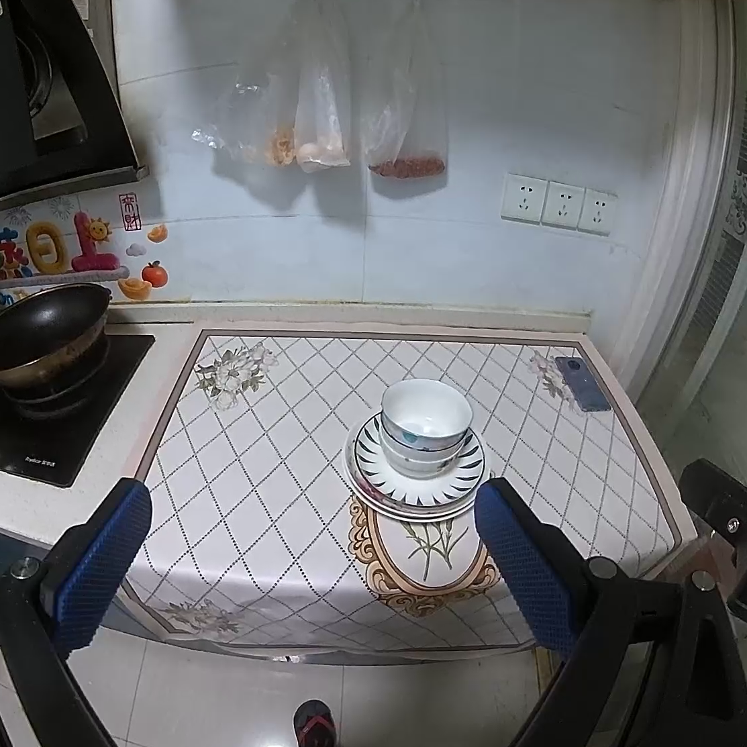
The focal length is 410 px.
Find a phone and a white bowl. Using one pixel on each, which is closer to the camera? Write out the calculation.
Phone: at (578, 377), depth ≈ 69.5 cm
White bowl: at (425, 414), depth ≈ 52.7 cm
Comparison: 52.7 < 69.5
Closer to the camera: white bowl
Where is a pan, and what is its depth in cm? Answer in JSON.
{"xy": [41, 335], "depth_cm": 73.3}
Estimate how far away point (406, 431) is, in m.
0.454
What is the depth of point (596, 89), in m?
0.494
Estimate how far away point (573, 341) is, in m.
0.797
